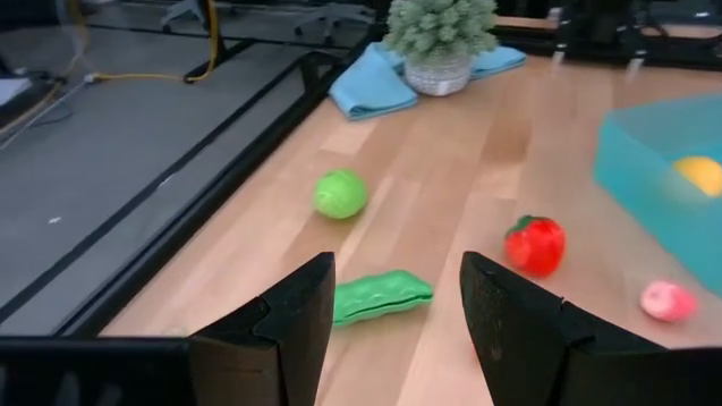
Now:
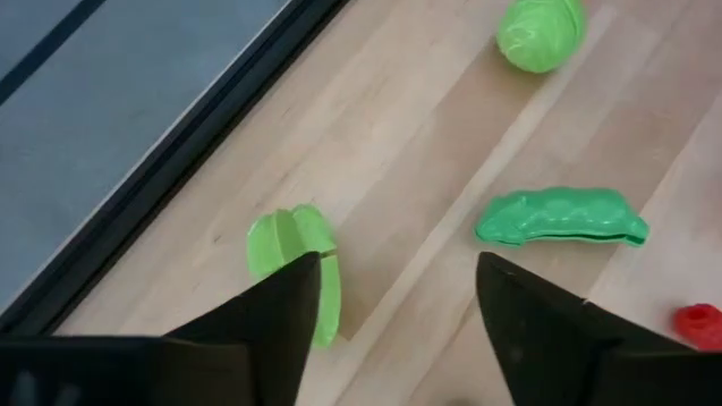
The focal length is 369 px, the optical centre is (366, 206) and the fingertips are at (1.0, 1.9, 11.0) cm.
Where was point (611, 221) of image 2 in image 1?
[406, 290]
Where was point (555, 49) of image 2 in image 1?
[345, 200]
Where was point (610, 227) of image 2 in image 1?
[406, 294]
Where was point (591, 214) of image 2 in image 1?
[390, 289]
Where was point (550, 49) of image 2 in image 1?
[342, 201]
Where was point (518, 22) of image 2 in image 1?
[320, 190]
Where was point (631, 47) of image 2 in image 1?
[406, 193]
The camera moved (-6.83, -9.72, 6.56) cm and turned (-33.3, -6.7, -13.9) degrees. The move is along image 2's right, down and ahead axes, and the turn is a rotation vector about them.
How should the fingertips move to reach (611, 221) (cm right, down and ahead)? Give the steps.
In image 1: (406, 290)
Lens distortion: small
Without the rotation = (406, 290) rotated by (33.3, 6.7, 13.9) degrees = (458, 83)
Parallax in x = 458 − 611 = -153 px
Pixels from centre = 458 − 366 = 92 px
Depth = (focal length × move right − pixels from centre × move ahead) ÷ parallax = (369 × (-6.83) − 92 × 6.56) ÷ (-153) = (-2520.27 − 603.52) ÷ (-153) = -3123.79 ÷ (-153) = 20.4 cm
Right of the camera ≈ 13.8 cm
Down from the camera ≈ 0.8 cm
Offset = (right, down, depth) − fingertips = (13.8, 0.8, 20.4) − (1.0, 1.9, 11.0) = (12.8, -1.1, 9.4) cm
Would the fingertips close on that exact spot? no
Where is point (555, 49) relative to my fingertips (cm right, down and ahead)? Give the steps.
In image 1: (345, 200)
Lens distortion: small
Without the rotation = (345, 200) rotated by (33.3, 6.7, 13.9) degrees = (422, -43)
Parallax in x = 422 − 555 = -133 px
Pixels from centre = 422 − 366 = 56 px
Depth = (focal length × move right − pixels from centre × move ahead) ÷ parallax = (369 × (-6.83) − 56 × 6.56) ÷ (-133) = (-2520.27 − 367.36) ÷ (-133) = -2887.63 ÷ (-133) = 21.7 cm
Right of the camera ≈ 11.3 cm
Down from the camera ≈ -9.4 cm
Offset = (right, down, depth) − fingertips = (11.3, -9.4, 21.7) − (1.0, 1.9, 11.0) = (10.3, -11.3, 10.7) cm
Would the fingertips close on that exact spot? no
